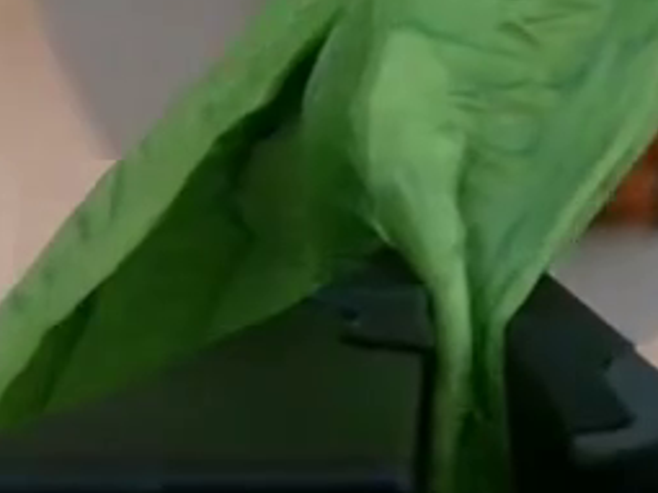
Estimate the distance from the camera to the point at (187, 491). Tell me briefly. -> Approximately 0.036 metres.
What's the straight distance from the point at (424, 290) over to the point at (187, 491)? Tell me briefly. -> Around 0.054 metres.
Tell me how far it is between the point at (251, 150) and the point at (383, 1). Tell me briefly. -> 0.027 metres or so.
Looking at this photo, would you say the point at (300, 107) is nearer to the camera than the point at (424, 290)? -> Nope
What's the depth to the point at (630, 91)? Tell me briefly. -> I'd estimate 0.101 metres.
